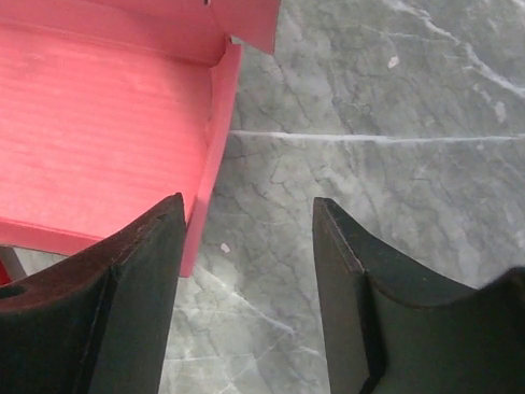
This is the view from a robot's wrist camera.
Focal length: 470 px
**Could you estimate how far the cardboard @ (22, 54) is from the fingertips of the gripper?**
I'd put it at 11.3 cm.

